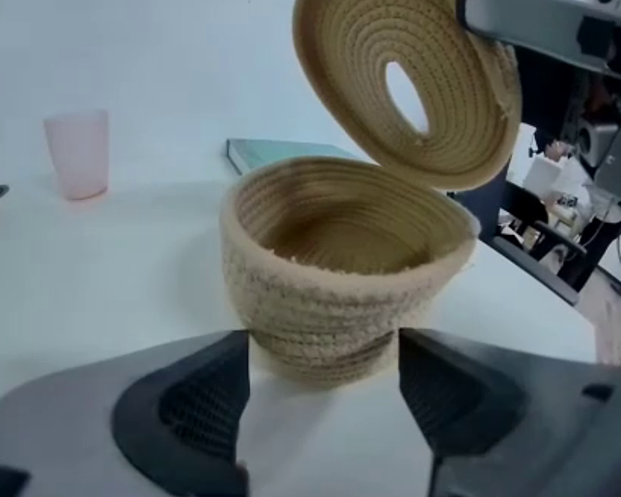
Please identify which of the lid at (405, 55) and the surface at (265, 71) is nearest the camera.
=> the lid at (405, 55)
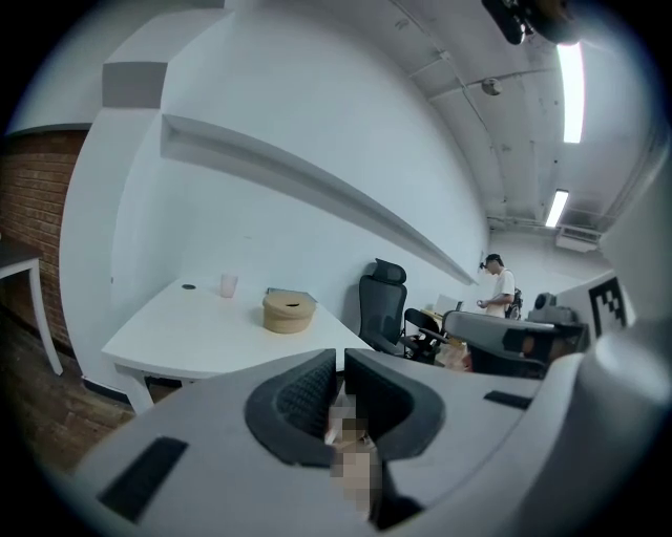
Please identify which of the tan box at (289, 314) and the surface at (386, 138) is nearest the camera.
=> the tan box at (289, 314)
